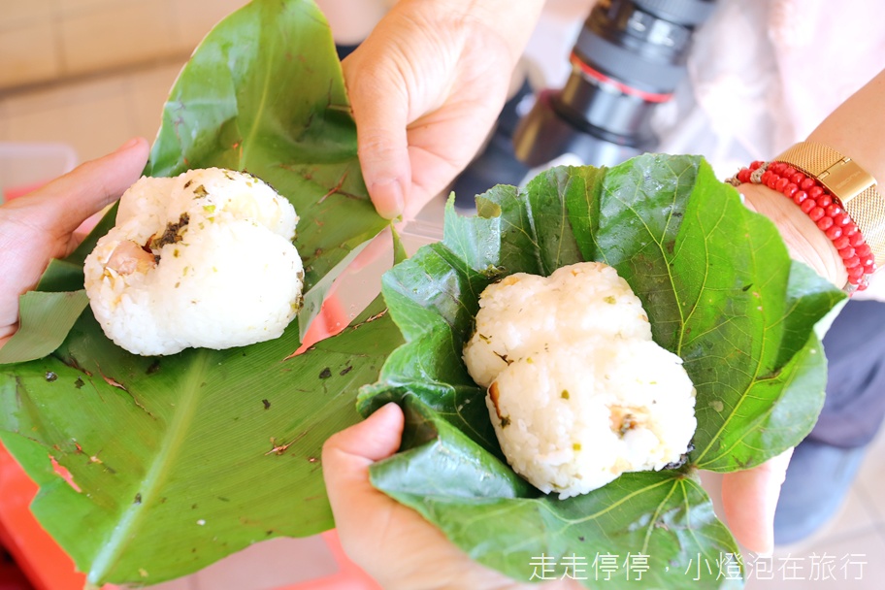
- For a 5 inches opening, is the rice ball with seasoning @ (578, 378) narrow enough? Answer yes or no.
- yes
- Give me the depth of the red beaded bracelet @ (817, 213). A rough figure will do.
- It's 15 inches away.
